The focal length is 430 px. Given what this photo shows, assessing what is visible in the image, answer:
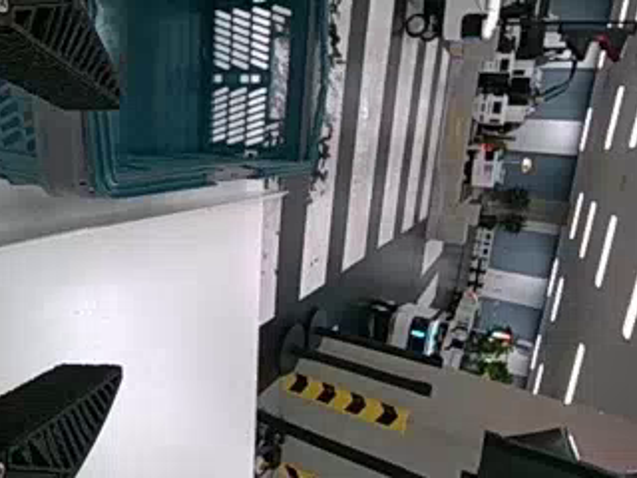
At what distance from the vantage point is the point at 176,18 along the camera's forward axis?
0.471 metres

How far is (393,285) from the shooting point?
17.377ft

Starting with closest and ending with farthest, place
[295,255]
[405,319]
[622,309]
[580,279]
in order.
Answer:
[295,255]
[405,319]
[622,309]
[580,279]

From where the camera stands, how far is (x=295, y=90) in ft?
1.561

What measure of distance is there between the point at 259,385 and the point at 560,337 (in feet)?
31.649

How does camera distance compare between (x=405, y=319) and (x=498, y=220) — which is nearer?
(x=405, y=319)

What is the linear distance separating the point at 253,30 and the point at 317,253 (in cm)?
247.2

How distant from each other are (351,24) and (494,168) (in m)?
6.875

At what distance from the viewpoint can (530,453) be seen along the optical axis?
159.9 cm

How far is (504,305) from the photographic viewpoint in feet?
47.410

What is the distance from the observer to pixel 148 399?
20.96 inches

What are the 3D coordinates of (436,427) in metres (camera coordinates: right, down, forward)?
(0.659, 1.058, 2.473)

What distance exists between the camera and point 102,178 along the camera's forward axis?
0.798 feet

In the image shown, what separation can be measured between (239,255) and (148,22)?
0.349 meters

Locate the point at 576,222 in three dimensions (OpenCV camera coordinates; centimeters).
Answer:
(647.4, -43.0, 1133.0)

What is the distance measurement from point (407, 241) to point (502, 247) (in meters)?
10.058

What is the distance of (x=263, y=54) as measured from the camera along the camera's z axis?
48.5 cm

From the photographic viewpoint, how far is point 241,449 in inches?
30.94

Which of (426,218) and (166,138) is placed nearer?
(166,138)

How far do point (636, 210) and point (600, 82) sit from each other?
7.234 m

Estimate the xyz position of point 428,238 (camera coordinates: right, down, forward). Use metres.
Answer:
(1.675, -0.017, 6.763)

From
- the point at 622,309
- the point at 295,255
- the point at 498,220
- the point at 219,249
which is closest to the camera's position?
the point at 219,249

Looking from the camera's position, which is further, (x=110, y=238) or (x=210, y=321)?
(x=210, y=321)
